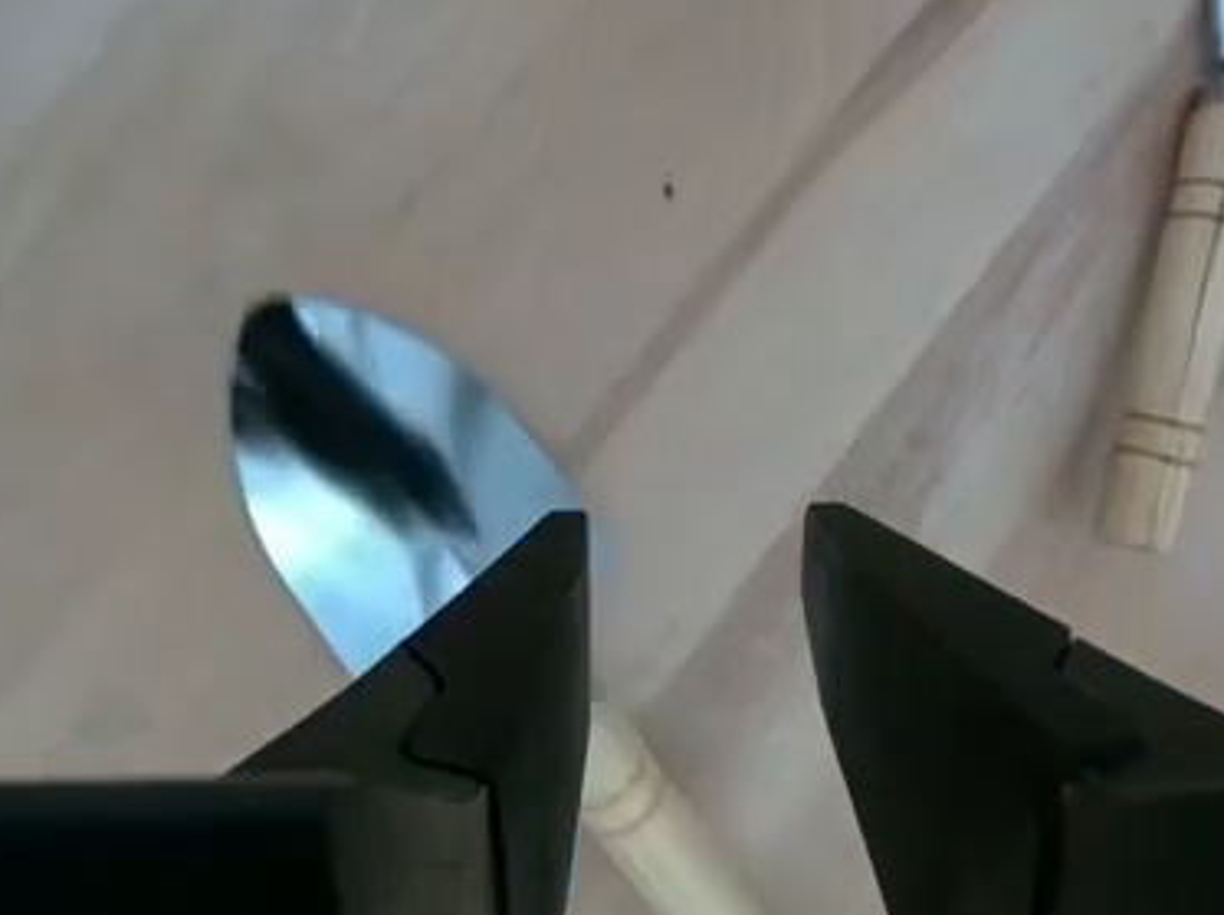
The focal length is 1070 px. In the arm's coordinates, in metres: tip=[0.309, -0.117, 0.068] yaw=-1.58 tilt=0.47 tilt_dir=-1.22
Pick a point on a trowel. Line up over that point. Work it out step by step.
Trowel: at (369, 464)
Where the gripper would land: (446, 391)
Offset right in the picture ≈ -0.014 m
Offset up in the picture ≈ -0.011 m
Picture right, in the arm's axes = (cos(yaw), sin(yaw)) = (cos(-1.58), sin(-1.58)) = (-0.009, -1.000)
Picture up, in the arm's axes = (-sin(yaw), cos(yaw)) = (1.000, -0.009)
Move = offset right × picture right + offset up × picture up = -0.014 × (-0.009, -1.000) + (-0.011) × (1.000, -0.009) = (-0.011, 0.014) m
Goal = tip + move = (0.309, -0.117) + (-0.011, 0.014) = (0.298, -0.103) m
Distance to move = √((-0.011)² + 0.014²) = 0.018 m
Lined up before the move (within 0.02 m)? 0.018 < 0.02, so yes
